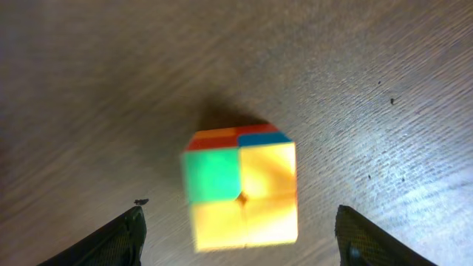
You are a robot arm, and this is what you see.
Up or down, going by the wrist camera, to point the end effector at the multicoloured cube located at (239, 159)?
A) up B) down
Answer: A
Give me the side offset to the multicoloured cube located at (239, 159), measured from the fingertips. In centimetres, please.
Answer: 0.2 cm to the right
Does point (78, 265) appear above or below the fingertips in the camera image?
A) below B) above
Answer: A
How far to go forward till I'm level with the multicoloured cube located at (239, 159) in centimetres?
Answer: 1.8 cm
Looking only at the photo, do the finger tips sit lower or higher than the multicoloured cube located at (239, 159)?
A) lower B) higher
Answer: A
